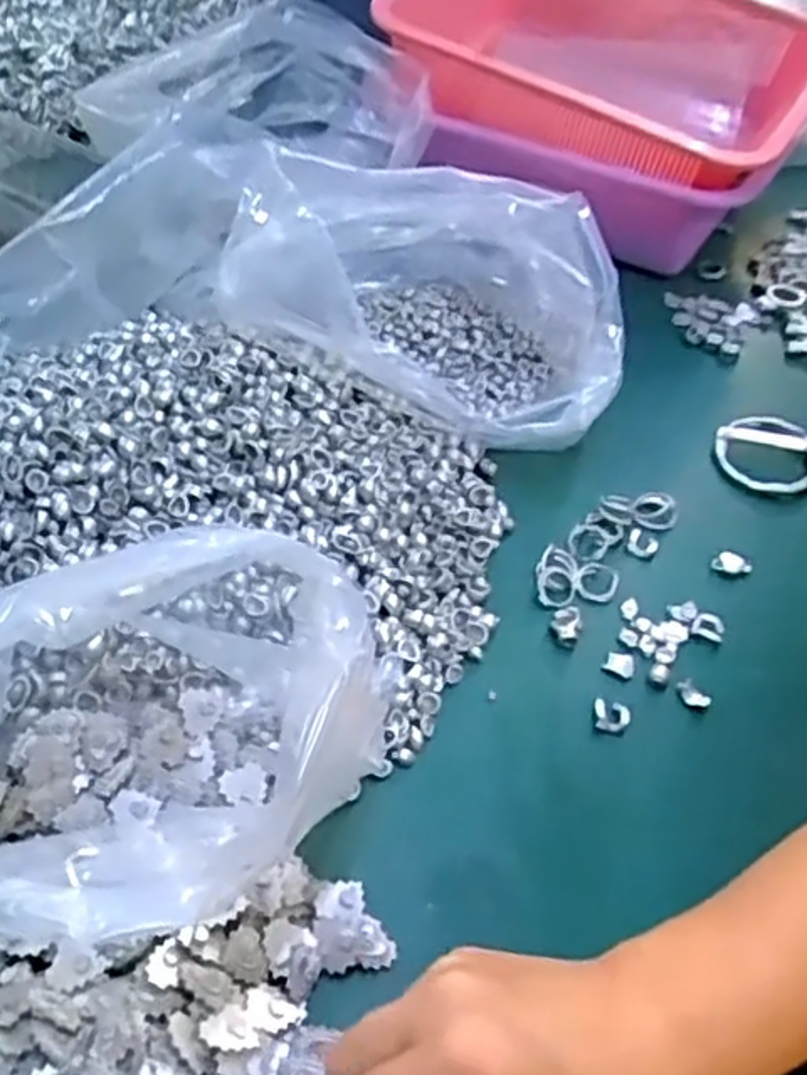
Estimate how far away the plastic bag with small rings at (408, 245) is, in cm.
55.6
